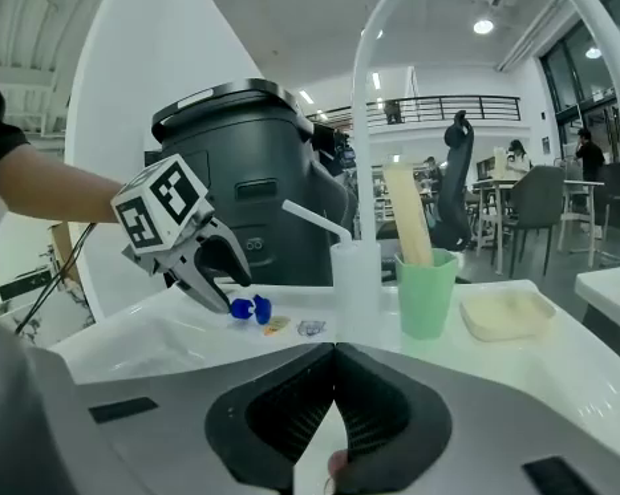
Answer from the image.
**Question:** please estimate depth for the soap dish
Not visible? Then just say none.
**Answer:** ~182 mm.

**Question:** Could you check if point 154,234 is closer to the camera than 120 mm?
**Answer:** No.

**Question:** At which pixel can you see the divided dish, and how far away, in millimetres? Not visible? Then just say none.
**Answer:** none

